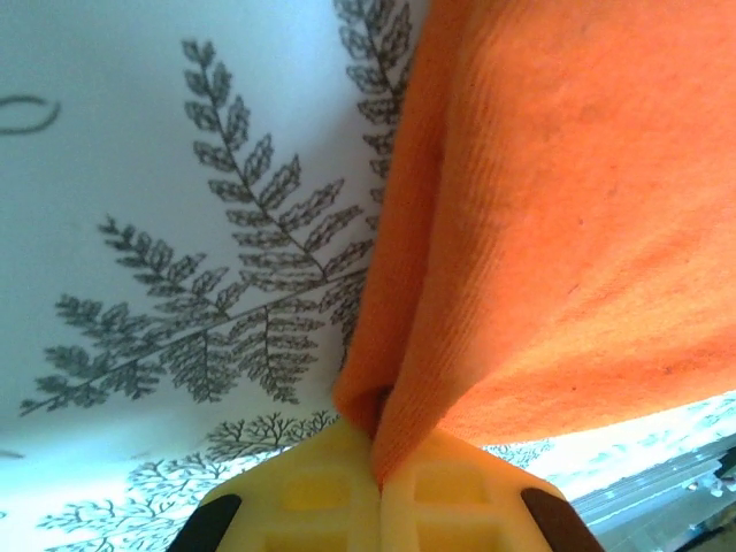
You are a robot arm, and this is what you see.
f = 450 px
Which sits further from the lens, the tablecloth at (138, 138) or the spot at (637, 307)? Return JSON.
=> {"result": "spot at (637, 307)"}
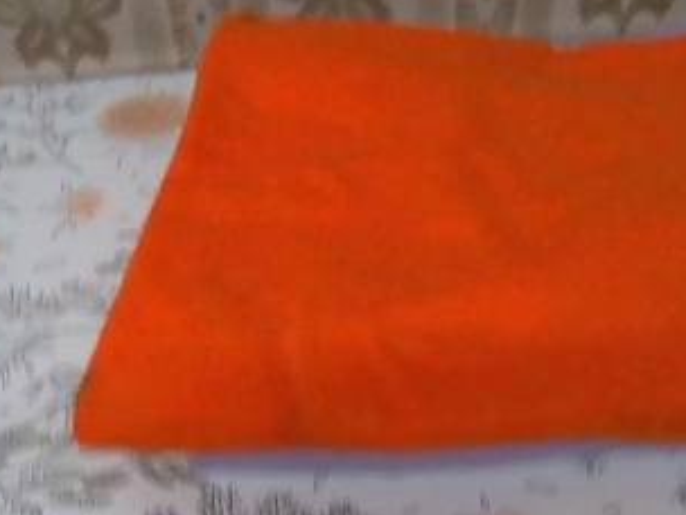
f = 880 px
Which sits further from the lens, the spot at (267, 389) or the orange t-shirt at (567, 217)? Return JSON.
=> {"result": "orange t-shirt at (567, 217)"}
